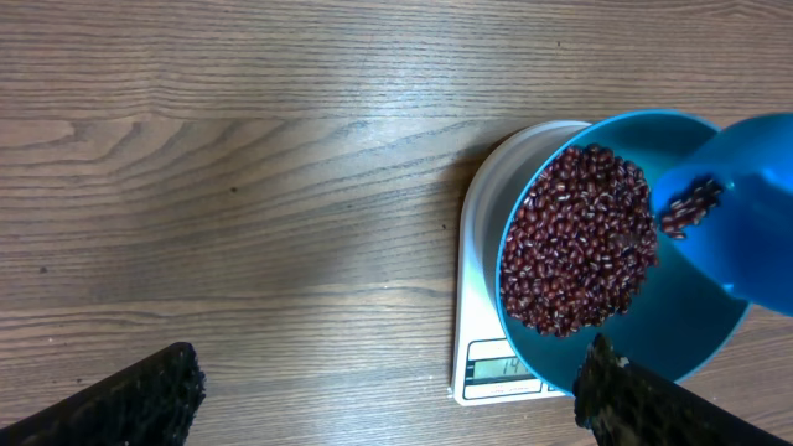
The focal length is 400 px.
gap fingertips the bowl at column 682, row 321: 25 centimetres
gap fingertips the blue scoop: 18 centimetres
gap fingertips the scale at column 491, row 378: 25 centimetres
